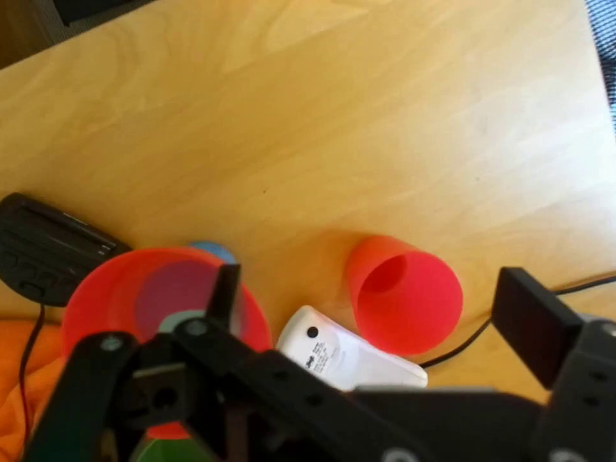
Prompt: I'd like to know which is nearer the camera: the surface at [559, 328] or the surface at [208, 102].
Response: The surface at [559, 328].

Prompt: what is distance of the surface at [533, 264] to the camera
Measure in meters.
Response: 0.434 metres from the camera.

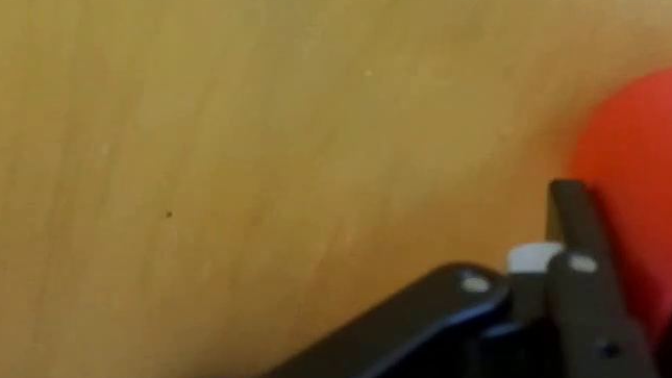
Prompt: I'd like to know which is nearer the camera: the surface at [581, 232] or the surface at [53, 296].
Response: The surface at [581, 232].

Prompt: what is distance of the surface at [244, 185] to the camera
Measure in meters.
Response: 0.224 metres from the camera.

